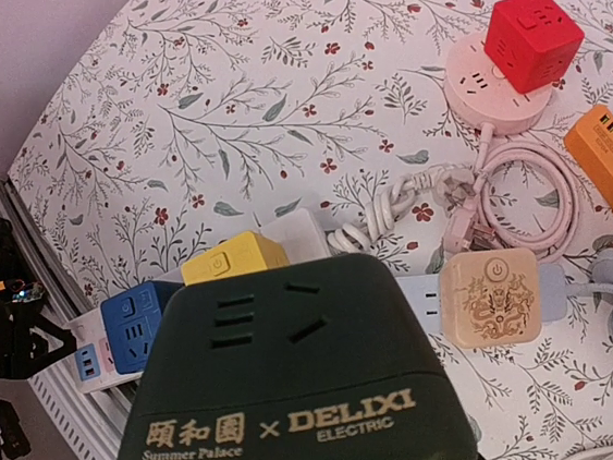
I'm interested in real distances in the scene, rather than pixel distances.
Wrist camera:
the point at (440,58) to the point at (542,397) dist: 0.322 metres.
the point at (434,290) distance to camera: 0.257 metres.
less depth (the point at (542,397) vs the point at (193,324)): The point at (193,324).
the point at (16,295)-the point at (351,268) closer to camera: The point at (351,268).
